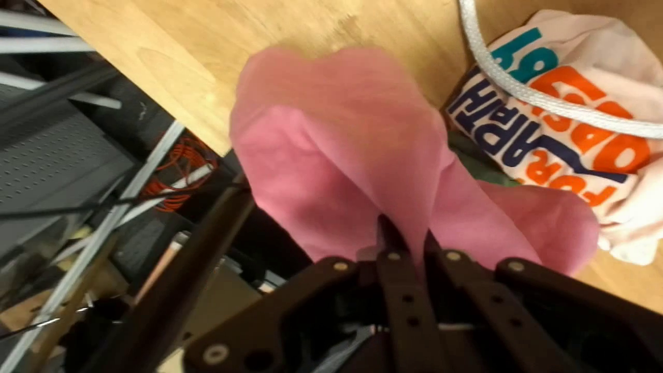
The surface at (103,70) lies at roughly 113 centimeters from the camera.
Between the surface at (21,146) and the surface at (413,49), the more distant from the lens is the surface at (21,146).
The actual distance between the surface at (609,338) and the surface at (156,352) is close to 20 centimeters.
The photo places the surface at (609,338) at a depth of 10 centimeters.
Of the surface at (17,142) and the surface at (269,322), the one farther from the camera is the surface at (17,142).
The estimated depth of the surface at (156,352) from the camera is 20 centimeters.
